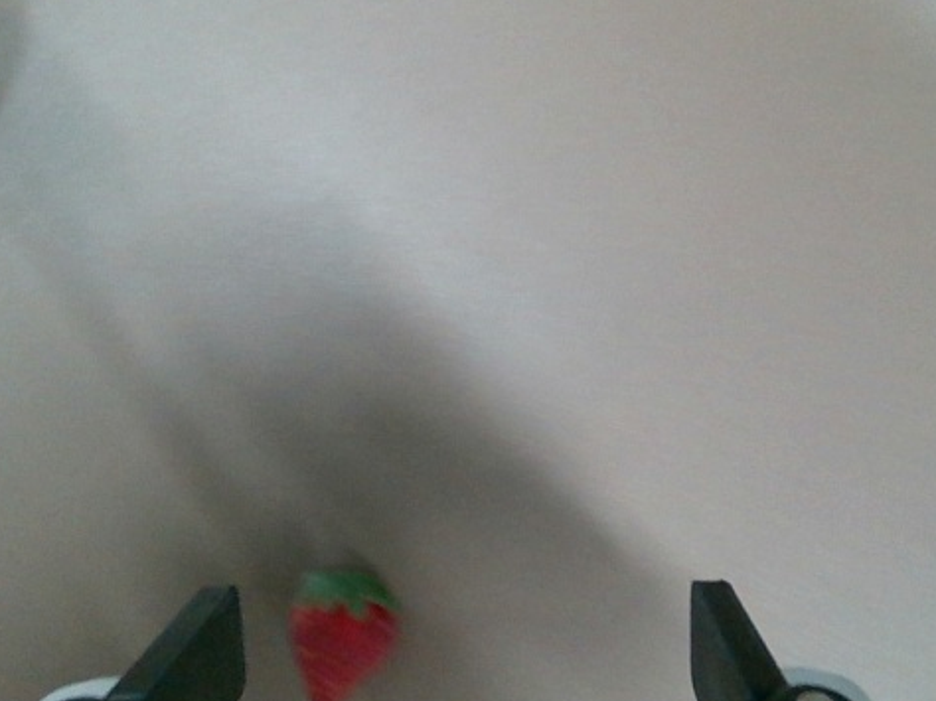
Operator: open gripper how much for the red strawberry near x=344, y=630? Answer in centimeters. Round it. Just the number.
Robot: 3
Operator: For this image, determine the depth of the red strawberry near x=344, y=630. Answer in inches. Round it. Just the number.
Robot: 9
